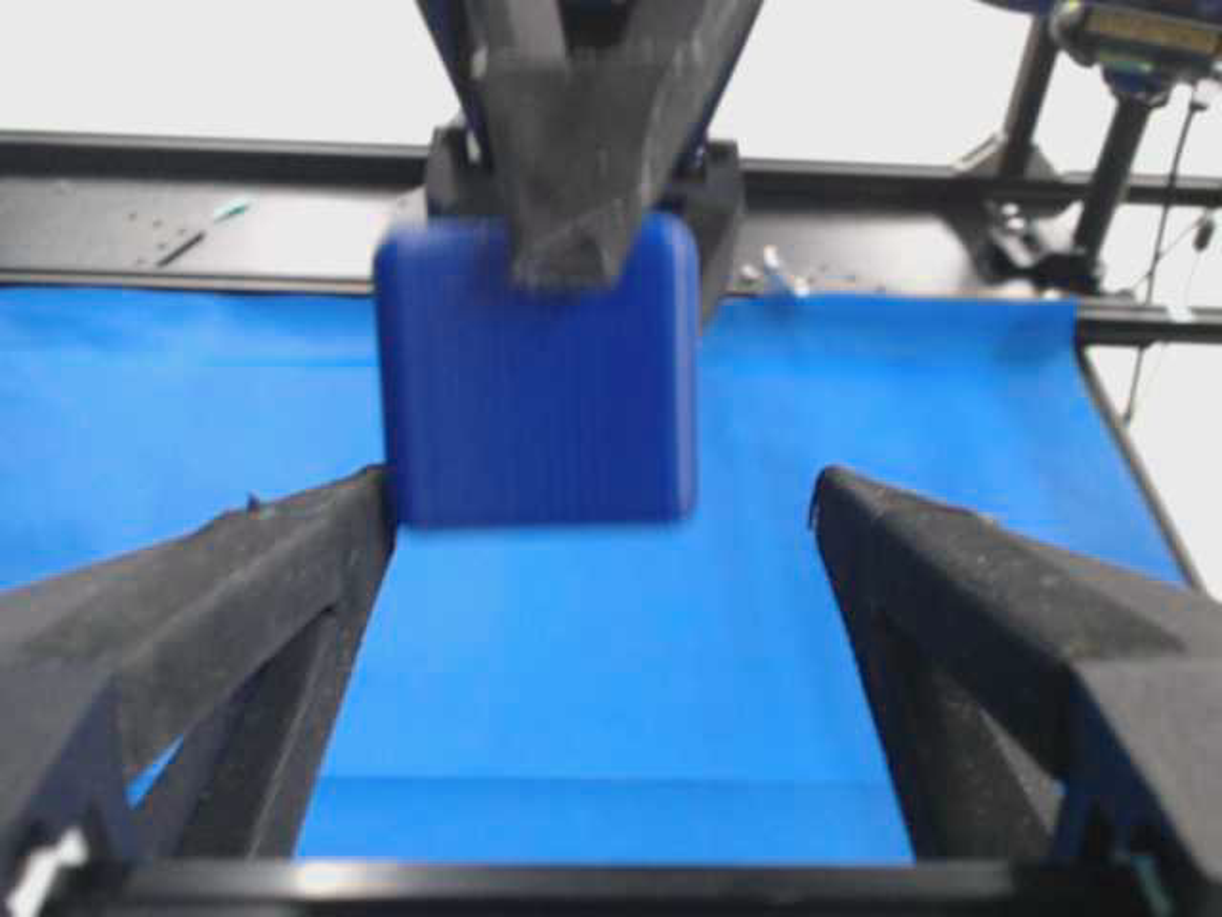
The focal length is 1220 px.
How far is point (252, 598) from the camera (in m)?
0.116
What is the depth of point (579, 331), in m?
0.148
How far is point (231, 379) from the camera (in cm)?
66.1
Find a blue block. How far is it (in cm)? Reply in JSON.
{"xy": [541, 409], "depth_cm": 14.9}
